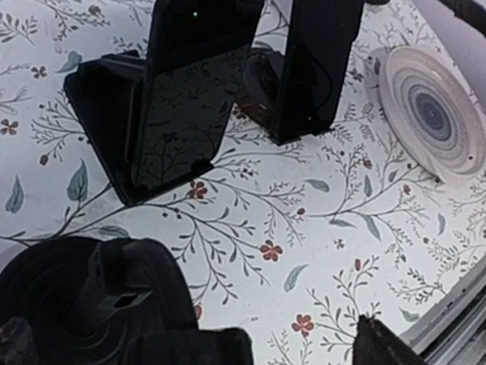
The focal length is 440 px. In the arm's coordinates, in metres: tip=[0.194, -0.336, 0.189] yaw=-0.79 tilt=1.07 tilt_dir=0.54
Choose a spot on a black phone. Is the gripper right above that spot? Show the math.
Black phone: pixel (204, 21)
Spot straight below the gripper: (195, 346)
Gap right in the image ~ 0.022 m
Gap up in the image ~ 0.154 m
Image right, in the arm's axes = (cos(yaw), sin(yaw)) = (cos(-0.79), sin(-0.79)) = (0.704, -0.710)
Image up, in the arm's axes = (-sin(yaw), cos(yaw)) = (0.710, 0.704)
Move = gap right * image right + gap up * image up = 0.022 * (0.704, -0.710) + 0.154 * (0.710, 0.704) = (0.125, 0.093) m
New position = tip + move = (0.194, -0.336) + (0.125, 0.093) = (0.319, -0.243) m
Length of the move = sqrt(0.125**2 + 0.093**2) = 0.156 m
Lined up (within 0.02 m)? 0.156 >= 0.02, so no
